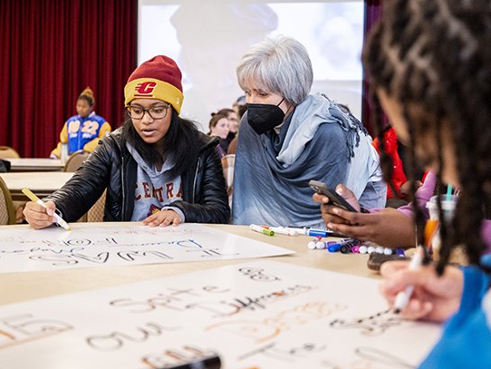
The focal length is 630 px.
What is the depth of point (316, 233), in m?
1.40
